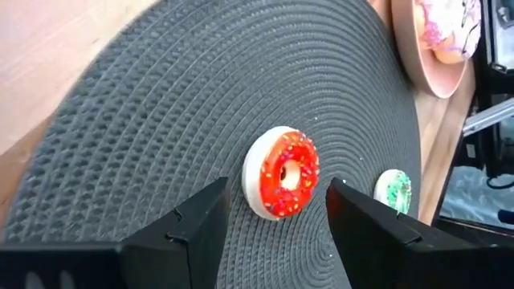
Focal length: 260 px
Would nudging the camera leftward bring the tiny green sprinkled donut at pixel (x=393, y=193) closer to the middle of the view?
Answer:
no
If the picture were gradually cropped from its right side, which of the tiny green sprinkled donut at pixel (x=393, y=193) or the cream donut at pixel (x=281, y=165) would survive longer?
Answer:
the cream donut
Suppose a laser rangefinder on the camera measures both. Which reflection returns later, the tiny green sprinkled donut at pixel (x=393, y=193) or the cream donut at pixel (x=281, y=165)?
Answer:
the tiny green sprinkled donut
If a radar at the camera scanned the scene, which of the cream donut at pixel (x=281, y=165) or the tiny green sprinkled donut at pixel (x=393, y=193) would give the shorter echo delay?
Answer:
the cream donut
